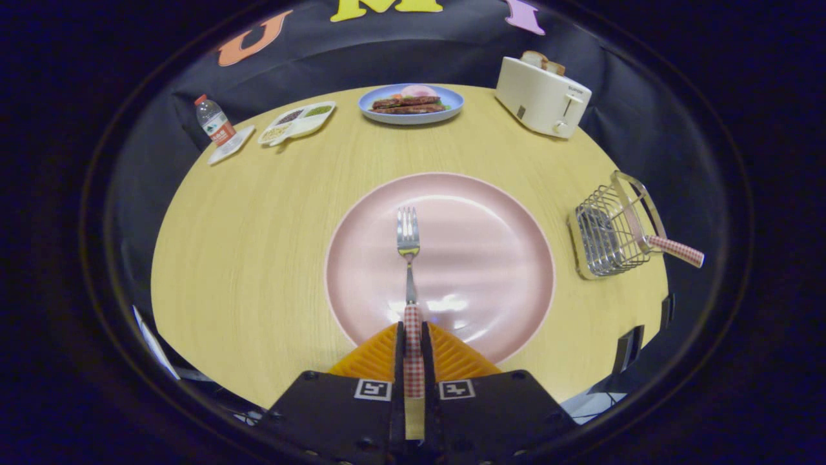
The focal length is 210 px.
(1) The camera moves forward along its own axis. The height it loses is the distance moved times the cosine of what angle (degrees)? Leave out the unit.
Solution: 27
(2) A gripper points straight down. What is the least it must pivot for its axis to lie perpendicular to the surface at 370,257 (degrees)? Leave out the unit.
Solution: 6
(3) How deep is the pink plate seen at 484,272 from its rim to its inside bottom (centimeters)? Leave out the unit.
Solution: 2.1
